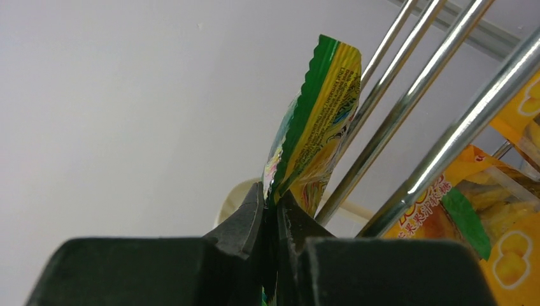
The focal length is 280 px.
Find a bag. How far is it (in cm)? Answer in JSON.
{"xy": [318, 115], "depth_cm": 11.1}
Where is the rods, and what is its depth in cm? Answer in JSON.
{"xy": [456, 132], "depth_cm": 9.8}
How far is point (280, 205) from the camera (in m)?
0.109
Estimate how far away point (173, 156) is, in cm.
42.9
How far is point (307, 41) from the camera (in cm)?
46.6
